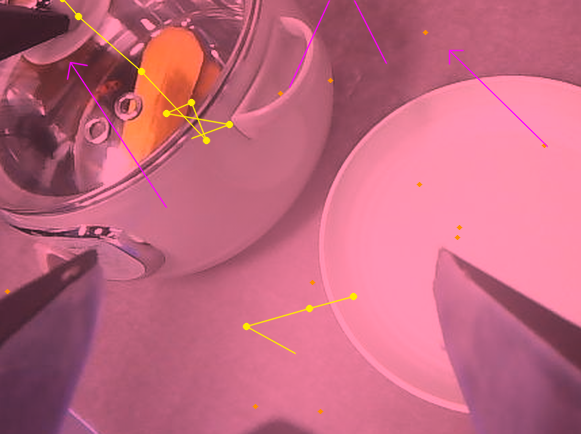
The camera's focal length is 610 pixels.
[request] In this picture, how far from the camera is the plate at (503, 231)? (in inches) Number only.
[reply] 14.3
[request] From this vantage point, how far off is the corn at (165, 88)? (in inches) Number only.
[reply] 17.1
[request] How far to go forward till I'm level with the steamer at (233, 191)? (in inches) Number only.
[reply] 8.8
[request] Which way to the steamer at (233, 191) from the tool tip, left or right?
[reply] left
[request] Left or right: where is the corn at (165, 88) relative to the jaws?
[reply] left
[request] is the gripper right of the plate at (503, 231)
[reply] no
